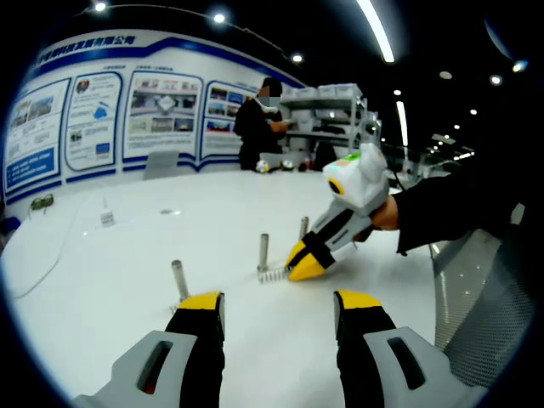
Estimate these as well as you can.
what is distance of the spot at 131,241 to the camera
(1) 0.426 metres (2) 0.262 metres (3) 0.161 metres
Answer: (2)
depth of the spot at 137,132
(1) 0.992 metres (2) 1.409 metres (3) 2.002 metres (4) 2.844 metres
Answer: (2)
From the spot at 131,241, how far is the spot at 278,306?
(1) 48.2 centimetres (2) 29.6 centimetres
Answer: (2)
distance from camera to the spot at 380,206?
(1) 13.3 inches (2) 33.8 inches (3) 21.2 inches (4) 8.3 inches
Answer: (4)
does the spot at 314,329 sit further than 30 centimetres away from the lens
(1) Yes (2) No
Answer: (2)
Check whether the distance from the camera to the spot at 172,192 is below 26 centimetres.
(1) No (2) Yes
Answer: (1)
